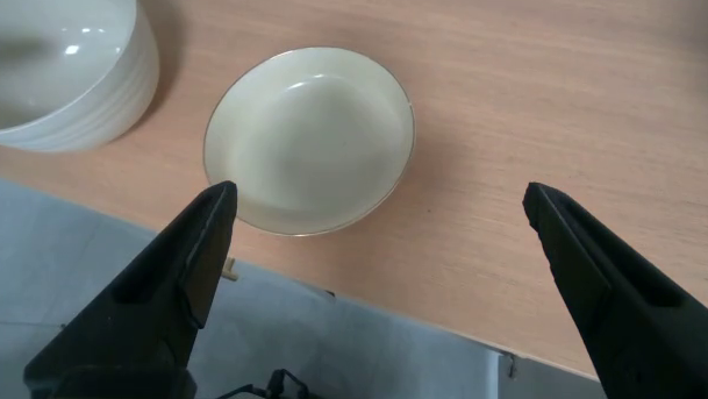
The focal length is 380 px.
The image puts the spot at pixel (286, 193) at a depth of 11 inches.
The image puts the spot at pixel (599, 162) at a depth of 10 inches.
The image puts the spot at pixel (366, 339) at a depth of 37 inches.
